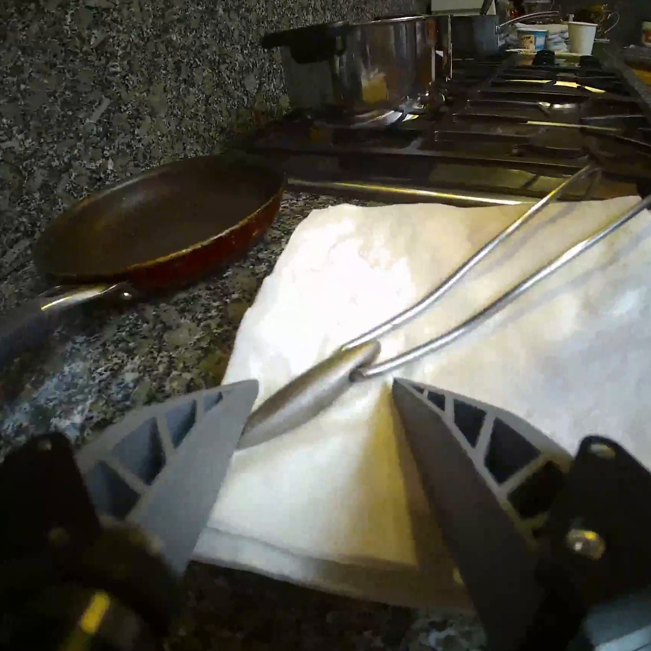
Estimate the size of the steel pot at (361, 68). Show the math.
Real span ≈ 15.8 cm
Edges: (285, 75), (435, 62)
Apparent span = sqrt((435 - 285)^2 + (75 - 62)^2) = 151 px
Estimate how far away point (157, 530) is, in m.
0.06
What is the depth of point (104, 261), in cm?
27.5
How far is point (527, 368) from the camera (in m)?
0.11
